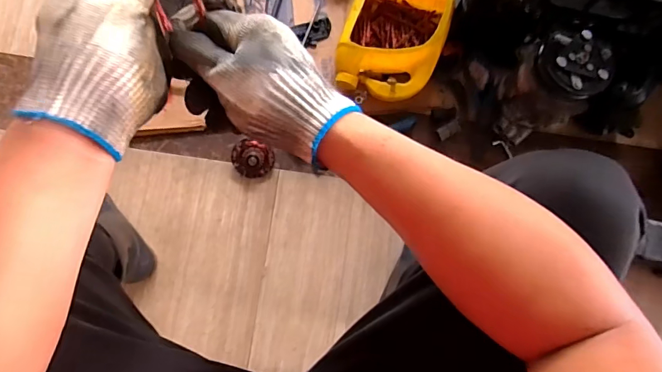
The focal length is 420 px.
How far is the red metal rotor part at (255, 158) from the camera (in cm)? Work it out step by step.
Edge pixels: (230, 158), (275, 158)
Real span ≈ 8.2 cm
Span in pixels = 275 − 230 = 45 px
Depth = focal length × real span / span in pixels = 420 × 8.2 / 45 = 76.5 cm
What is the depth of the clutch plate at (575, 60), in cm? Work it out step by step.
Edge pixels: (535, 63), (615, 63)
Real span ≈ 12.2 cm
Span in pixels = 615 − 535 = 80 px
Depth = focal length × real span / span in pixels = 420 × 12.2 / 80 = 64.0 cm
